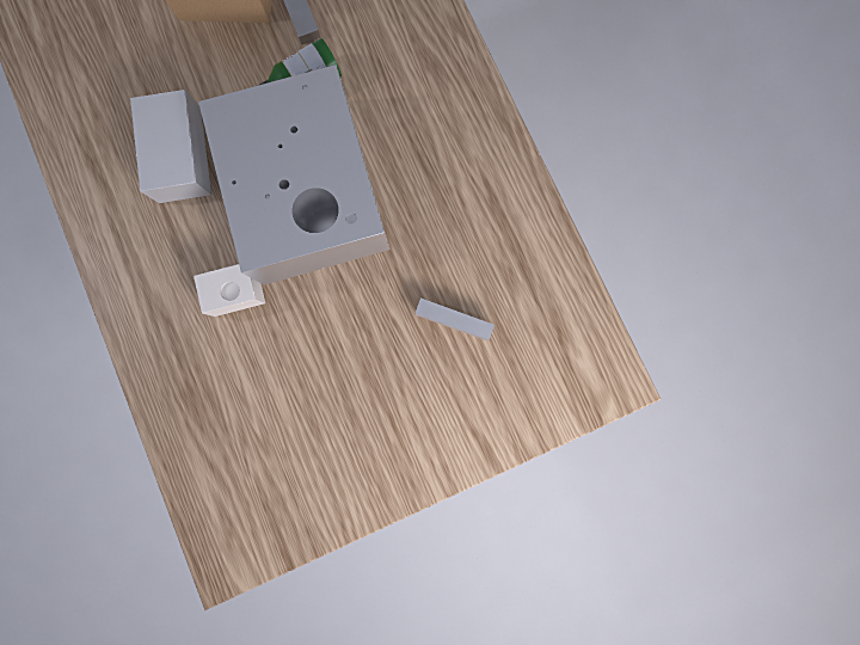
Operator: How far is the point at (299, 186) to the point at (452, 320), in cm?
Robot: 24.3 cm
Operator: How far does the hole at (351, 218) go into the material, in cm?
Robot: 0.5 cm
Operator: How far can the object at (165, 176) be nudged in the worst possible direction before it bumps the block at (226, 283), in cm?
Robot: 11.4 cm
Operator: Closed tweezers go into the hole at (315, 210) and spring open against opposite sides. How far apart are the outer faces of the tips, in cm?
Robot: 5.5 cm
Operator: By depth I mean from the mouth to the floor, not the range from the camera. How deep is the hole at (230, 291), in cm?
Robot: 0.4 cm
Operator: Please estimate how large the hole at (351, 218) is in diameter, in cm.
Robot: 1.4 cm
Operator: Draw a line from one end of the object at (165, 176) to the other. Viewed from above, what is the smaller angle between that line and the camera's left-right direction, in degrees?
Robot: 80°
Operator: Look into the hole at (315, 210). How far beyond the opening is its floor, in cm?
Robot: 6.8 cm
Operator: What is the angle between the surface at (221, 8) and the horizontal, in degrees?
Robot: 90°
